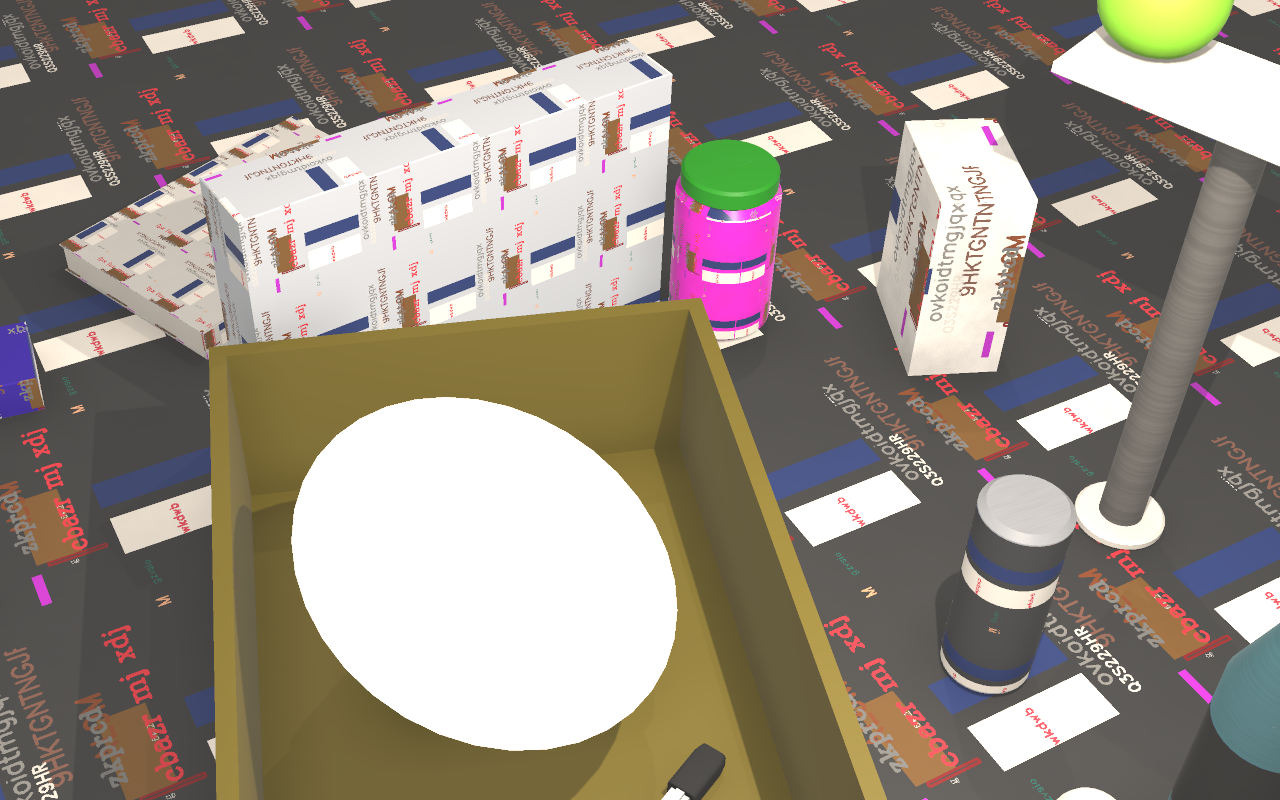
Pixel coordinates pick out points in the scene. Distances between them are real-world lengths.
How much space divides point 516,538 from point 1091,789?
13.00 inches

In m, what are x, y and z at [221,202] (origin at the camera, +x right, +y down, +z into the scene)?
(-0.241, -0.114, 0.938)

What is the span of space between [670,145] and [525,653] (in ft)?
2.079

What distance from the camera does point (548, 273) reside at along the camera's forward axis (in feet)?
3.614

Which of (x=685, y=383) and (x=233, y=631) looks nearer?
(x=233, y=631)

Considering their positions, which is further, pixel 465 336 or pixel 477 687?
pixel 465 336

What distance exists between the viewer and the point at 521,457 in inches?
35.40

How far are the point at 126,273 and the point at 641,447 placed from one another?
39.9 cm

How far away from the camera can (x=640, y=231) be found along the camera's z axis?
1133mm

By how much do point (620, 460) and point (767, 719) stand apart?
0.225m

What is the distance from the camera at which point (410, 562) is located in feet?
2.745

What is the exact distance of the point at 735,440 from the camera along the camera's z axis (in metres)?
0.922

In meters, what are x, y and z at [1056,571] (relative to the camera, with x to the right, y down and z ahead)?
(0.225, 0.093, 0.879)

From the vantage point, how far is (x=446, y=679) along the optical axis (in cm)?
80.1

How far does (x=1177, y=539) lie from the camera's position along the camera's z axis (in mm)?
1042

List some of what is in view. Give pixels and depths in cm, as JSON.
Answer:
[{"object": "plate", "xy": [484, 573], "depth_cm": 85.2}, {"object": "can", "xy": [1006, 582], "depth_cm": 87.7}]

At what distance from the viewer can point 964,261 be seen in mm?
1086

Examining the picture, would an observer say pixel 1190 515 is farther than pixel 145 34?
No
